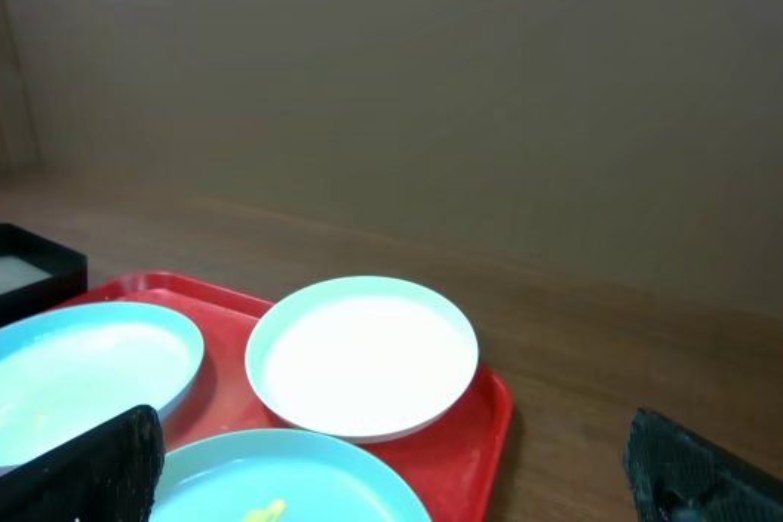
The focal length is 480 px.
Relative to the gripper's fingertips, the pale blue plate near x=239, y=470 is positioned 0.098m left, 0.177m down and 0.143m forward.
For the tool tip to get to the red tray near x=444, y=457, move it 0.032m right, 0.187m down and 0.164m forward.
